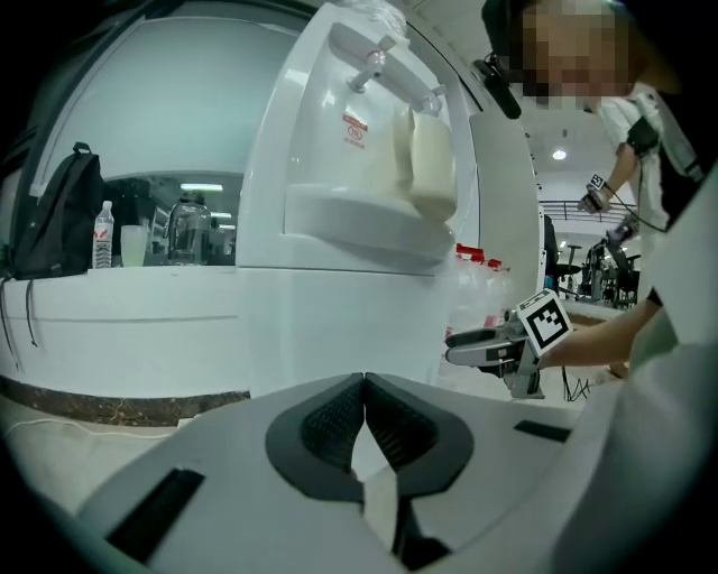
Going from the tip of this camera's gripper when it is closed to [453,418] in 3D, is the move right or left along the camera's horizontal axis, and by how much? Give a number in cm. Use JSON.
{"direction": "right", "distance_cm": 2.9}

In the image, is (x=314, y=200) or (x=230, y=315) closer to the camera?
(x=314, y=200)

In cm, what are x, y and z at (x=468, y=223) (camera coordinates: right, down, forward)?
(80.4, -48.7, 110.4)

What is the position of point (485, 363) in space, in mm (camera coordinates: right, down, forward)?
(181, 111, 203)

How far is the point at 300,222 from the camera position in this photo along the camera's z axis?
10.7 cm

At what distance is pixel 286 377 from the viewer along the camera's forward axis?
0.12 meters

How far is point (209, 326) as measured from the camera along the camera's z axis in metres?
0.28

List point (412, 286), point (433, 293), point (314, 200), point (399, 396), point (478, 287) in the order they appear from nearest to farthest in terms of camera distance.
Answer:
1. point (399, 396)
2. point (314, 200)
3. point (412, 286)
4. point (433, 293)
5. point (478, 287)

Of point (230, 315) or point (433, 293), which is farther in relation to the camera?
point (230, 315)

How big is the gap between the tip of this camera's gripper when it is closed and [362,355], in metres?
0.05

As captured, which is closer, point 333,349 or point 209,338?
point 333,349

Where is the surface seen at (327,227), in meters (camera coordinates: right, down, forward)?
(-0.024, -0.043, 0.113)

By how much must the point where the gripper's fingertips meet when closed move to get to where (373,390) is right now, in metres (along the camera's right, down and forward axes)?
(-0.001, 0.008, -0.018)

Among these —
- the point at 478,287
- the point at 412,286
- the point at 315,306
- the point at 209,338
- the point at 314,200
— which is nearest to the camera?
the point at 314,200

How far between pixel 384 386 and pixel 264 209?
13.2 cm

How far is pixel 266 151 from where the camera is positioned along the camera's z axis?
0.293 ft

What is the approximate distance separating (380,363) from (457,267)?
1.452 feet

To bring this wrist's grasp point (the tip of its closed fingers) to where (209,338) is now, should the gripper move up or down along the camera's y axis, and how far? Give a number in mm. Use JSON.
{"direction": "down", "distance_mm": 53}

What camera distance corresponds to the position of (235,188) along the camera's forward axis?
581 millimetres

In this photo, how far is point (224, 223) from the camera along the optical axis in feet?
2.06

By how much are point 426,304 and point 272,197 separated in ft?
0.65

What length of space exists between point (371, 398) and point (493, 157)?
1625 millimetres

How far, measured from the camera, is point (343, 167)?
15.1cm

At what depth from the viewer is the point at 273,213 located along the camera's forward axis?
0.325ft

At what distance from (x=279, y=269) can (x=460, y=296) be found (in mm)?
499

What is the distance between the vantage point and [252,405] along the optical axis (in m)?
0.06

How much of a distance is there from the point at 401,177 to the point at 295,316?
133mm
